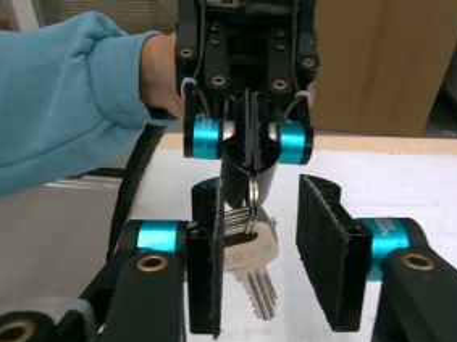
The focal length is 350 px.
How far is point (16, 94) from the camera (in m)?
0.280
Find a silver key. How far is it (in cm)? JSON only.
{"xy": [247, 255], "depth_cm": 11.8}
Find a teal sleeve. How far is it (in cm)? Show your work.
Position in the image: (15, 108)
Edge pixels: (16, 33), (17, 190)
Size in pixels = sqrt((17 - 16)^2 + (190 - 33)^2) = 157 px
True size ≈ 13.1 cm
Depth = focal length * true size / size in pixels = 350 * 13.1 / 157 = 29.2 cm
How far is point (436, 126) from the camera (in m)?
2.065
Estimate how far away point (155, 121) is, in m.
0.288
